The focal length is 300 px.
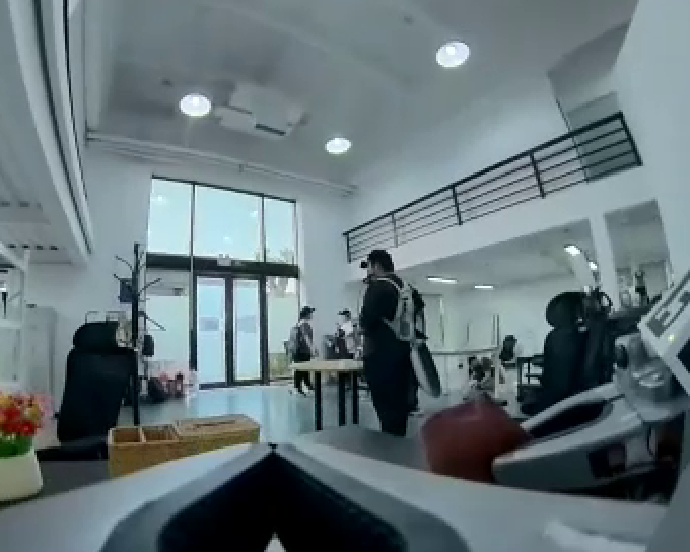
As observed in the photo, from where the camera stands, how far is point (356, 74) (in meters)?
4.753

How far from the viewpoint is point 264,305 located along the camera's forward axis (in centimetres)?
632.0

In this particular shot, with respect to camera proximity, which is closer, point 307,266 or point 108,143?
point 108,143

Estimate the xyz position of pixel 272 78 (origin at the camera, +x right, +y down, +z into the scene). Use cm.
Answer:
(-106.4, -339.6, 460.9)

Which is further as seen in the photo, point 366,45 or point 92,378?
point 366,45

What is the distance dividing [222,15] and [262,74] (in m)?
1.221

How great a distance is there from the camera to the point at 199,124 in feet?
17.100

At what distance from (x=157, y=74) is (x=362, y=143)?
14.031ft

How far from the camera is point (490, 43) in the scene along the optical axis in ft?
13.430

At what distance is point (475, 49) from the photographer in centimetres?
423.7

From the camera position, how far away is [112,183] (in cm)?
441.7

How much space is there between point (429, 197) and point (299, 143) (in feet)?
9.540

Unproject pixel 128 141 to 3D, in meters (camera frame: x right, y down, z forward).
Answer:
(-3.840, -2.617, 4.455)

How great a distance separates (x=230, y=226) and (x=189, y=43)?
358.9 cm

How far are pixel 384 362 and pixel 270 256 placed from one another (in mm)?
4835

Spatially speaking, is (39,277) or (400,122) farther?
(400,122)

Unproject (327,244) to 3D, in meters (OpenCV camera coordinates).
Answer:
(-0.393, -0.746, 7.236)

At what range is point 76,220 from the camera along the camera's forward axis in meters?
2.841

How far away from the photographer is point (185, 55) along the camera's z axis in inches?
149.80

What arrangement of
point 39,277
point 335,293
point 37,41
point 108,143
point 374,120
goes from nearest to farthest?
point 37,41
point 39,277
point 108,143
point 374,120
point 335,293

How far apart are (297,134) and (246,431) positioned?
20.933ft

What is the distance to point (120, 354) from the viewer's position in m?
1.196

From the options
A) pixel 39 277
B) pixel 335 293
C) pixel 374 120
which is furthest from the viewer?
pixel 335 293
